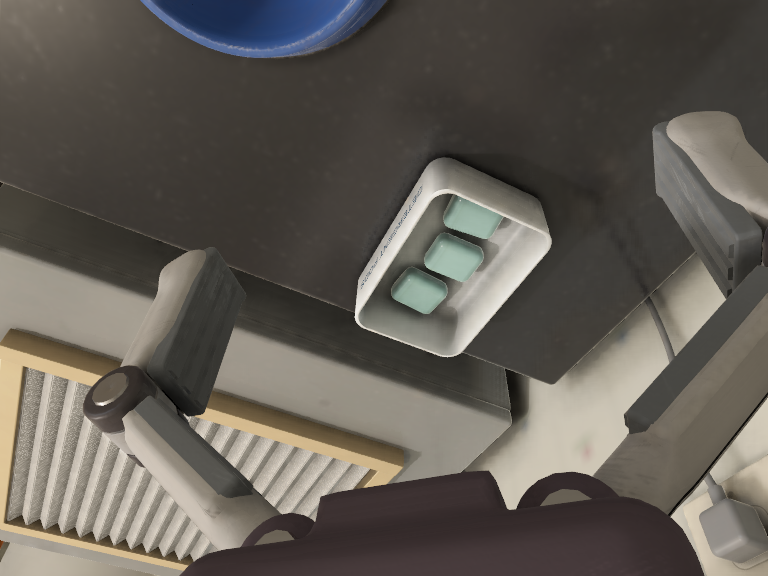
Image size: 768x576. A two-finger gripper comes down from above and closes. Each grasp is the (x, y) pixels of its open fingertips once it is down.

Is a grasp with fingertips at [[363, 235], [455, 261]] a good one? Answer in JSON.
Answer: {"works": true}

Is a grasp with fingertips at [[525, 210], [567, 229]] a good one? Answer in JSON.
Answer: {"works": false, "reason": "finger_hits_object"}

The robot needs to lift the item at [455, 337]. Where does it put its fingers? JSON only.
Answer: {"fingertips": [[376, 229], [447, 259]]}

